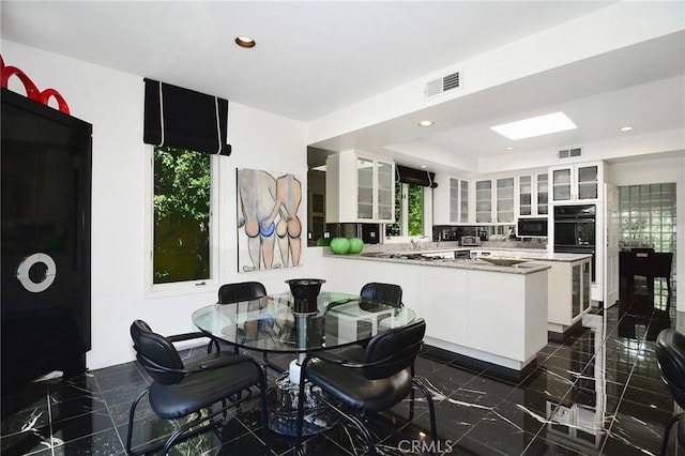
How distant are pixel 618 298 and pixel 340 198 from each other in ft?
17.5

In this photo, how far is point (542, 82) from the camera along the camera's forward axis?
251cm

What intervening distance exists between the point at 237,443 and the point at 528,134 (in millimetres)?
5269

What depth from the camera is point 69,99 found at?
9.07 ft

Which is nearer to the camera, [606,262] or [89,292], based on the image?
[89,292]

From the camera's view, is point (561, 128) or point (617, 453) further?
point (561, 128)

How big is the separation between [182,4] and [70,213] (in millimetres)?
1779

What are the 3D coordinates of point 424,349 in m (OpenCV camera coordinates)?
(0.89, 1.31, 3.54)

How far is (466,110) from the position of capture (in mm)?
3066

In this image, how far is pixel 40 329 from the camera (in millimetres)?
2328

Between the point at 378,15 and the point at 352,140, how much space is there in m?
1.98

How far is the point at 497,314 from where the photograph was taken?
9.95 feet

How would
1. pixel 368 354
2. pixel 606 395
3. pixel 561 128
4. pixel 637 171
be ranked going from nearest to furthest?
pixel 368 354 → pixel 606 395 → pixel 561 128 → pixel 637 171

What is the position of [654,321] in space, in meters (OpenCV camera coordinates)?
(4.23, 1.27, 4.45)

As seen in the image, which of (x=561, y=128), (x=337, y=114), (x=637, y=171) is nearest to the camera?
(x=337, y=114)

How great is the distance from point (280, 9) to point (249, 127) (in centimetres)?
190

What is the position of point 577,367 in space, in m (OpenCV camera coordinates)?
(2.17, 1.29, 3.04)

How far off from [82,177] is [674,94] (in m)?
5.83

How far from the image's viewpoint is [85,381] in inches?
106

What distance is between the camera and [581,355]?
332cm

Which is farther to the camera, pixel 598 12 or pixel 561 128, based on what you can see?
pixel 561 128

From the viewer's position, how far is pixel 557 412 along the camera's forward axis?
7.48 ft

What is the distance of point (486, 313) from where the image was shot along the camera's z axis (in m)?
3.10
